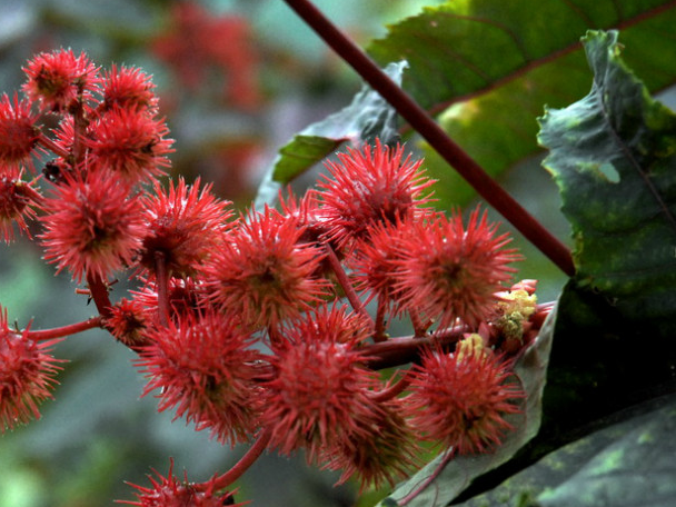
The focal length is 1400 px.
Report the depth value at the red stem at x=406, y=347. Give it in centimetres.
35.6 cm
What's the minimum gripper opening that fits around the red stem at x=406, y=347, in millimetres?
6 mm
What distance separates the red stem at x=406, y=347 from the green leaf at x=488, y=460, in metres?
0.036 m
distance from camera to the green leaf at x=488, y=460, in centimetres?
34.3 cm
